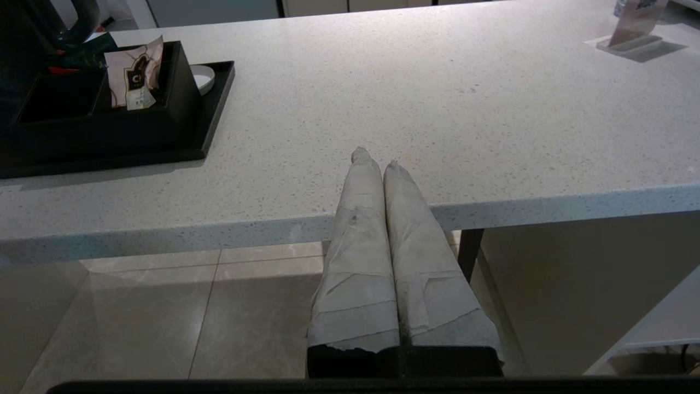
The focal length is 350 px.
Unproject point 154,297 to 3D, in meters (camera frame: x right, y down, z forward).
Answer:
(-0.758, 0.378, 1.342)

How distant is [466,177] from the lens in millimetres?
358

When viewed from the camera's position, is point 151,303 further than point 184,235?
Yes

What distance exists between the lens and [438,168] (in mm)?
369

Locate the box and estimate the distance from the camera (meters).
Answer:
(163, 117), 0.377 meters

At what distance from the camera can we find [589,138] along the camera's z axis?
0.391 metres

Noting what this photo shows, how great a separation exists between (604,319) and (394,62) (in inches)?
25.93

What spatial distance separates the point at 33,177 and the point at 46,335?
1195mm

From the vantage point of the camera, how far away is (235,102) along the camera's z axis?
0.476 m

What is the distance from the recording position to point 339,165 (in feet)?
1.240

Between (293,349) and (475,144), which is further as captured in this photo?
(293,349)

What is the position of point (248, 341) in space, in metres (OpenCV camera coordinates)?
(-0.357, 0.492, 1.212)

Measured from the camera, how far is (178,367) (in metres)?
1.167

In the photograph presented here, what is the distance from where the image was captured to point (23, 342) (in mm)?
1136

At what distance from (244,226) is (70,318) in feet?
4.612

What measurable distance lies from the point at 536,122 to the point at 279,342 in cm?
108.7

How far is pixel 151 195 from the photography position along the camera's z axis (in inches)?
13.91

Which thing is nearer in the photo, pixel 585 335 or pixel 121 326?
pixel 585 335
